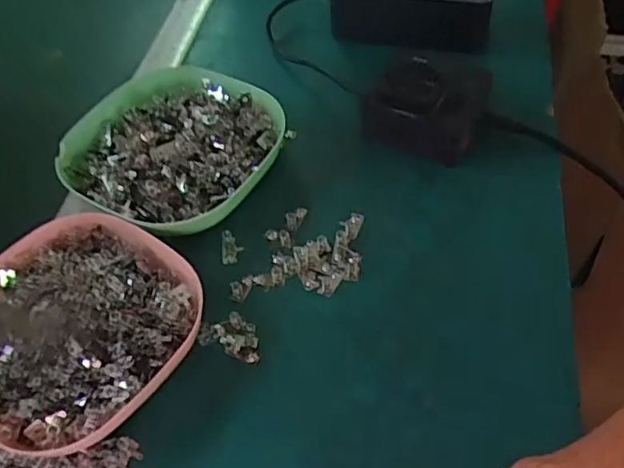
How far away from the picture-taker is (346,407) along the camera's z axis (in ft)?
1.114

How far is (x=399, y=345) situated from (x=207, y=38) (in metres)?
0.327

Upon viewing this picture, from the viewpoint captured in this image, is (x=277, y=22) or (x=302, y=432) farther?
(x=277, y=22)

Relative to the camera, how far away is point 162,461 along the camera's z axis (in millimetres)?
330

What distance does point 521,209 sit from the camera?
1.369 feet

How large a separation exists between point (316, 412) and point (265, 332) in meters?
0.056

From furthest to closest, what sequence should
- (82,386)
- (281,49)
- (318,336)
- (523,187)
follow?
(281,49) > (523,187) > (318,336) > (82,386)

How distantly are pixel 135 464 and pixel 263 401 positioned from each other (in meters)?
0.073

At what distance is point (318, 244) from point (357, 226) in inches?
1.18

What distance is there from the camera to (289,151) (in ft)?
1.513

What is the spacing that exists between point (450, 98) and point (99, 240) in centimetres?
24.7

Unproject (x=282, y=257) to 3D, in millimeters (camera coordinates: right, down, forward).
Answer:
(-18, 15, 399)

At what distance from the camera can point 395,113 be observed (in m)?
0.432

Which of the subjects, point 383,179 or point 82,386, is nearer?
point 82,386

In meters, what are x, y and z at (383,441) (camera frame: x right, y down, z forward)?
(0.037, 0.106, 0.327)

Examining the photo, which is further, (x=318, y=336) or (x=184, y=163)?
(x=184, y=163)

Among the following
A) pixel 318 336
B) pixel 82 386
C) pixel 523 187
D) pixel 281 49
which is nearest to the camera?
pixel 82 386

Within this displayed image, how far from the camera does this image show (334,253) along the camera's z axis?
40.2 centimetres

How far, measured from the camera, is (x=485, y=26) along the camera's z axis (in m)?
0.508

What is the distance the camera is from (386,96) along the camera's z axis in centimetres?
43.2

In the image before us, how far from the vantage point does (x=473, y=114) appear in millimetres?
433

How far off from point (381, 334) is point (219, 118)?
190 millimetres

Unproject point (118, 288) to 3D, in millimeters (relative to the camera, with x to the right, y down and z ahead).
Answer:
(-109, 30, 360)
